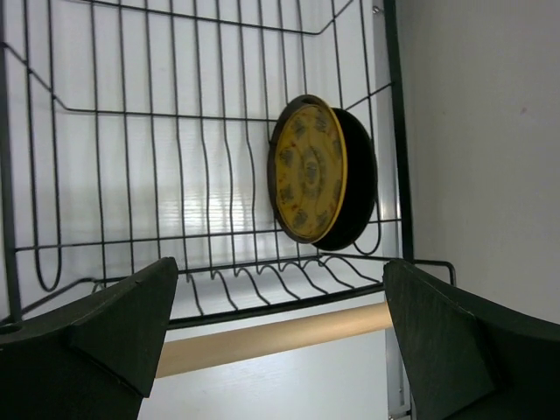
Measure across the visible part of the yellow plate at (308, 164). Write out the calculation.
Real size ≈ 14.6 cm
Edges: (308, 95), (308, 242)
Size in pixels = 242 − 95 = 147 px
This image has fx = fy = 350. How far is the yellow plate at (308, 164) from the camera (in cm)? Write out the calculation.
Distance = focal length × real size / size in pixels = 350 × 14.6 / 147 = 34.8 cm
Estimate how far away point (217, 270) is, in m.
0.39
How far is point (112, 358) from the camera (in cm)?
9.2
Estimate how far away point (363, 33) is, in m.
0.47
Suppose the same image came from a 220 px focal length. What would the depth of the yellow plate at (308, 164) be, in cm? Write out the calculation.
Distance = focal length × real size / size in pixels = 220 × 14.6 / 147 = 21.9 cm
